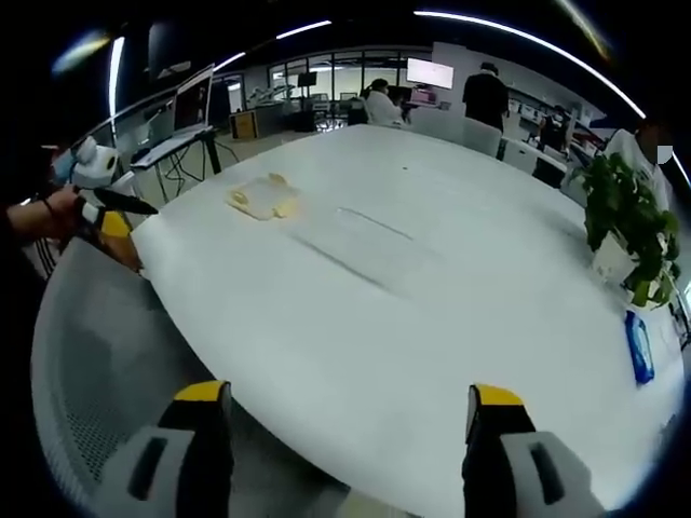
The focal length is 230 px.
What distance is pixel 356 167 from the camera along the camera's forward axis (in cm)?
52.9

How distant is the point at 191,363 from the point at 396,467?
0.237 m

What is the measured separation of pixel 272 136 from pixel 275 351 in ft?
14.941

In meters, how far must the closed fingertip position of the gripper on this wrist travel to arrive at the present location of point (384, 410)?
0.080

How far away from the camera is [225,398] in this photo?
8.1 cm

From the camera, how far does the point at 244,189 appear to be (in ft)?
1.511

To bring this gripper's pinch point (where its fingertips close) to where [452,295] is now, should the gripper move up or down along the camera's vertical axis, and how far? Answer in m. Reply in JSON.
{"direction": "up", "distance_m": 0.032}

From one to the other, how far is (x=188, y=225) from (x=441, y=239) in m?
0.478

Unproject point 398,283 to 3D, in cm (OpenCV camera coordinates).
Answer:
(6.3, 0.8, 27.1)

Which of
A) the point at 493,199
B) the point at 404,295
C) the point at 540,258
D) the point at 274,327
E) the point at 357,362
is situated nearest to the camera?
the point at 357,362

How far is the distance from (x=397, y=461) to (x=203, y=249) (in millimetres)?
388

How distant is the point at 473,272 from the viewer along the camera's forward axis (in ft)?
0.930

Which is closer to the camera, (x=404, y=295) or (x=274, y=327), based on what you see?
(x=274, y=327)

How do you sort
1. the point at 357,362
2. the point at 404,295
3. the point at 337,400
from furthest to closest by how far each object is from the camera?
the point at 404,295 > the point at 357,362 > the point at 337,400

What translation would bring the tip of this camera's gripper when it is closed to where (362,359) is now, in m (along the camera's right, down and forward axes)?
(0.003, 0.024, 0.079)

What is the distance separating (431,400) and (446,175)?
0.554 metres

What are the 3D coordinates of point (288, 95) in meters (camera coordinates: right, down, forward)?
(-1.180, -3.680, 3.429)

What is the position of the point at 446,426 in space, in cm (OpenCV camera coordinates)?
(8.9, 13.4, 15.7)

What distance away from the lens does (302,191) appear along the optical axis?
439mm

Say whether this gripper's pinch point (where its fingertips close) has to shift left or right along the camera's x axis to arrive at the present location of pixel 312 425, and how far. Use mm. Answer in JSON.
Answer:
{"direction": "left", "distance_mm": 41}

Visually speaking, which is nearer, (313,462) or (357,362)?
(313,462)

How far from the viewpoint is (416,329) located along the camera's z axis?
0.747 ft

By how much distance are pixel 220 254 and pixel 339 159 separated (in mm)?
436

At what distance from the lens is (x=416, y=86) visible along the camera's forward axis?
2.034m

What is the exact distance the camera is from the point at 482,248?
0.318 metres

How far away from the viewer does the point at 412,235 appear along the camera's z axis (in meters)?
0.336
